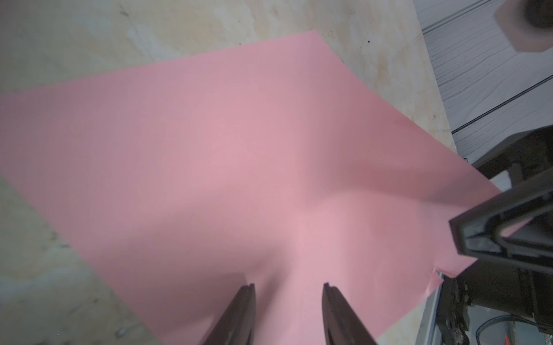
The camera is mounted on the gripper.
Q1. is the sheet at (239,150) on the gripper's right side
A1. no

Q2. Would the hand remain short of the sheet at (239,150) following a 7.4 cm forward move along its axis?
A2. no

